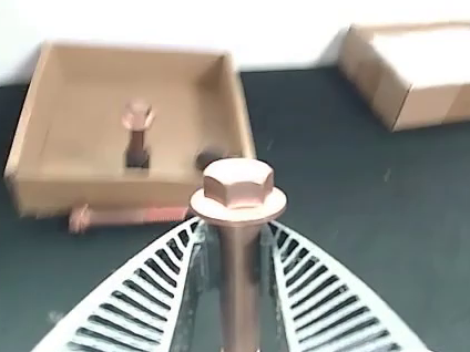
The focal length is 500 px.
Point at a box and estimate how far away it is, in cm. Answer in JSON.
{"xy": [67, 156], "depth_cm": 48.1}
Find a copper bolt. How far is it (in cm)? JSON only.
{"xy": [238, 199], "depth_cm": 12.3}
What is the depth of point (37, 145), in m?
0.467
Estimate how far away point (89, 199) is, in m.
0.430
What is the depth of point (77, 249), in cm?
40.3
